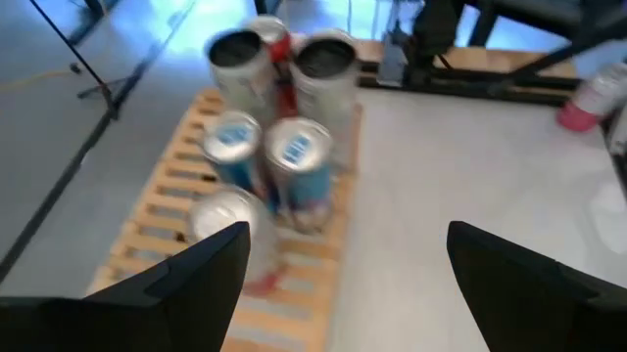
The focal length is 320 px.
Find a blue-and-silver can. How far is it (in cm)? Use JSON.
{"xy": [299, 142], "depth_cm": 24.9}
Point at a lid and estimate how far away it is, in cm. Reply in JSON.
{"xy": [231, 137], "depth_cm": 25.6}
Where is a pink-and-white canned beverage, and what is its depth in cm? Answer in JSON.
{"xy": [600, 96], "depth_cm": 54.1}
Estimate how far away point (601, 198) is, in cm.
53.8
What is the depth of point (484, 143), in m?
0.612
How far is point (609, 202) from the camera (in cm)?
53.4
